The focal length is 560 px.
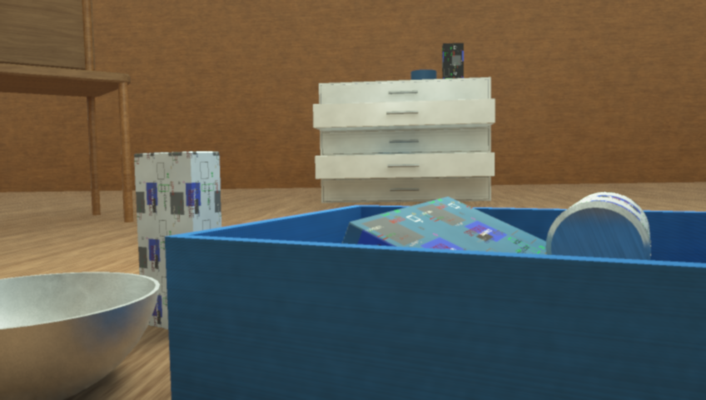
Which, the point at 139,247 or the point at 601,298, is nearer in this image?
the point at 601,298

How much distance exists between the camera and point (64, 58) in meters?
1.978

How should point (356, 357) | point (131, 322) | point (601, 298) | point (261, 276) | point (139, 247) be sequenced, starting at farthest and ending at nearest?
point (139, 247) → point (131, 322) → point (261, 276) → point (356, 357) → point (601, 298)

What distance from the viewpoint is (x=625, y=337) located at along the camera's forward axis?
0.265 metres

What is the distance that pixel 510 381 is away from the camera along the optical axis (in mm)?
291

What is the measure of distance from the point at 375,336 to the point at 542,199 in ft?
7.377

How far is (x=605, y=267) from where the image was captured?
26.7 centimetres

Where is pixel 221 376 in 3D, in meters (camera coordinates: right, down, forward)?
(-0.089, 0.119, 0.381)

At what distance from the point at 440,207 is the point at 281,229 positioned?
14.5 cm

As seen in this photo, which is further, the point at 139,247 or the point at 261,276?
the point at 139,247

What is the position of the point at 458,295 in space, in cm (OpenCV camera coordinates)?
(5.6, 5.1, 30.1)

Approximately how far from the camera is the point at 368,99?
242.1cm

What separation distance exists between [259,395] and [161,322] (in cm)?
26.5

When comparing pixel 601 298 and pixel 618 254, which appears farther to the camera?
pixel 618 254

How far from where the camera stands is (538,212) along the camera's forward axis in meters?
0.558

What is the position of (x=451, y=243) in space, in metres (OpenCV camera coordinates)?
(0.072, 0.032, 0.410)

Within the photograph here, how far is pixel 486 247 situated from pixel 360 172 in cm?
183.7

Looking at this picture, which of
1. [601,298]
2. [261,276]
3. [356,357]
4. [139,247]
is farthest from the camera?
[139,247]

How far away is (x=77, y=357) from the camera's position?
376 mm

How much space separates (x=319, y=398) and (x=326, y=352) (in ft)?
0.099

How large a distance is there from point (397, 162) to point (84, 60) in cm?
121.5

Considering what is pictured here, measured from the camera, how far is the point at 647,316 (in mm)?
260

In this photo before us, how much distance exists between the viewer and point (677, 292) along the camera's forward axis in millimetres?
254
